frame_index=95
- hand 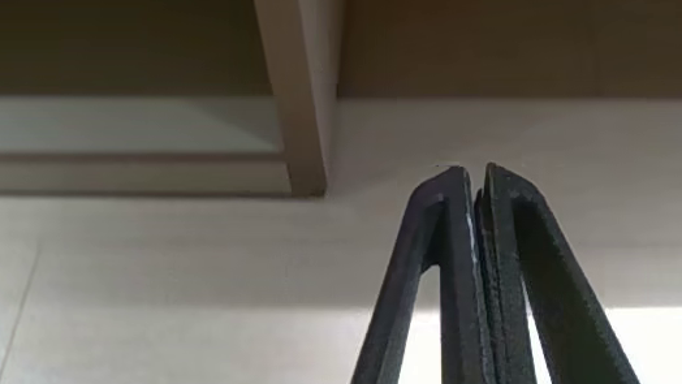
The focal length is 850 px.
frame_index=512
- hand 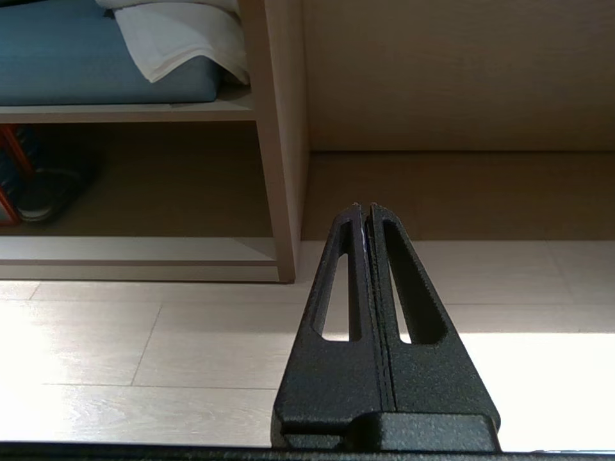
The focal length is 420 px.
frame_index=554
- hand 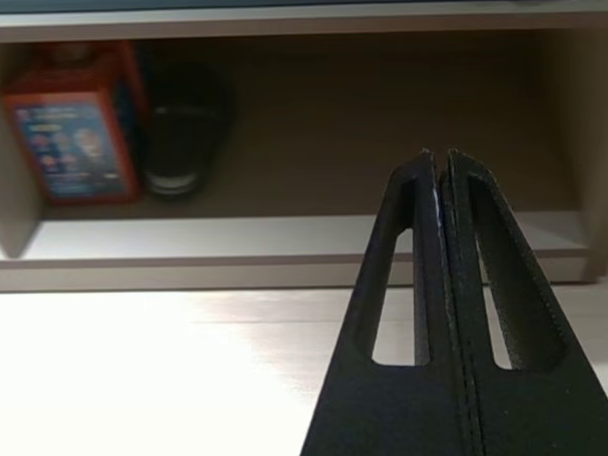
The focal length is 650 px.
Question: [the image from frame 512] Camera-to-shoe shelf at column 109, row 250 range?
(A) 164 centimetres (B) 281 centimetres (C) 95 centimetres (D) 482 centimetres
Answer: (C)

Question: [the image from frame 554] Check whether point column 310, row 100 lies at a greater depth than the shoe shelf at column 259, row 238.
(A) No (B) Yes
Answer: (B)

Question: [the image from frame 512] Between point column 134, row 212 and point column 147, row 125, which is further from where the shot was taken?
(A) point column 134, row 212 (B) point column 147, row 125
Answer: (B)

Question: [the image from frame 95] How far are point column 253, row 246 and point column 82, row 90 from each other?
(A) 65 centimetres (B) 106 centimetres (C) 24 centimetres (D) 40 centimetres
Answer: (C)

